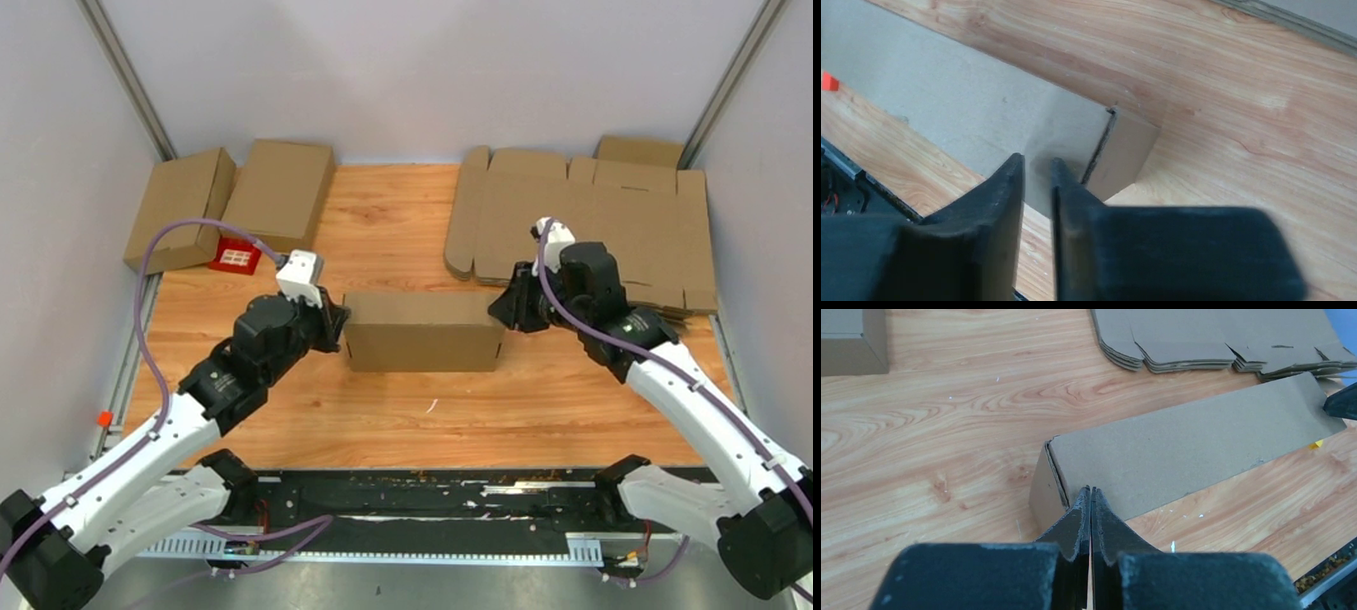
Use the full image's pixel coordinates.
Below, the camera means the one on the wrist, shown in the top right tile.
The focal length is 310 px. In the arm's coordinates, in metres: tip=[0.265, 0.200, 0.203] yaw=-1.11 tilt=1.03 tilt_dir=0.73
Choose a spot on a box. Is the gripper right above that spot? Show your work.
Box: pixel (947, 103)
Spot straight below the gripper: (1038, 161)
Offset right in the image ≈ -0.058 m
Offset up in the image ≈ 0.032 m
Image right, in the arm's axes = (cos(yaw), sin(yaw)) = (cos(-1.11), sin(-1.11)) = (0.445, -0.896)
Image up, in the arm's axes = (-sin(yaw), cos(yaw)) = (0.896, 0.445)
Move = offset right × image right + offset up × image up = -0.058 × (0.445, -0.896) + 0.032 × (0.896, 0.445) = (0.003, 0.066) m
Goal = tip + move = (0.265, 0.200) + (0.003, 0.066) = (0.268, 0.266) m
Length of the move = √(0.003² + 0.066²) = 0.066 m
Lined up (within 0.02 m)? 0.066 ≥ 0.02, so no
